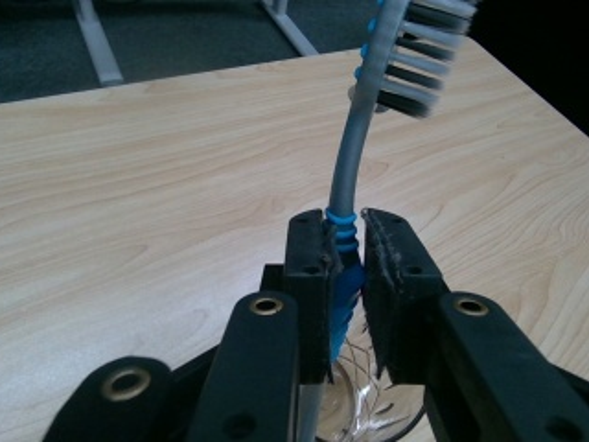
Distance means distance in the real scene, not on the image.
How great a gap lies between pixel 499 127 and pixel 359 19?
5.200 ft

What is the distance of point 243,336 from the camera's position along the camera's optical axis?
65 mm

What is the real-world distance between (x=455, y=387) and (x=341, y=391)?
193mm

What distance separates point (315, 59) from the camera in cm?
45.8

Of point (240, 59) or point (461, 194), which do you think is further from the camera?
point (240, 59)

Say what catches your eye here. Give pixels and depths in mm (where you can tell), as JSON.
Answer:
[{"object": "cup", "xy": [358, 402], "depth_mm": 241}, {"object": "toothbrush", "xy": [358, 118]}]

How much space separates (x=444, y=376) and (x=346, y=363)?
0.616 ft

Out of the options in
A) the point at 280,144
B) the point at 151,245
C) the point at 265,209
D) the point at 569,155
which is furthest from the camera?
the point at 569,155

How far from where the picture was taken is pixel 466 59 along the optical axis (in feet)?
1.74

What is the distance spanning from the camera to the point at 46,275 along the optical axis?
0.26 m

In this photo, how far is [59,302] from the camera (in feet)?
0.83

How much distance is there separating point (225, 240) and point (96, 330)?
10.3 cm

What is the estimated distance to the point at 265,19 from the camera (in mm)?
1670

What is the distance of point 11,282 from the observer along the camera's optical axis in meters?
0.25

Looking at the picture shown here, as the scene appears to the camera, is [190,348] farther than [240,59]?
No

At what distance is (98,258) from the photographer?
274 mm

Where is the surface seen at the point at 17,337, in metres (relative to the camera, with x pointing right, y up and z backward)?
(-0.162, -0.068, -0.237)

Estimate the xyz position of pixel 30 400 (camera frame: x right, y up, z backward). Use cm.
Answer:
(-14.4, -9.8, -22.0)
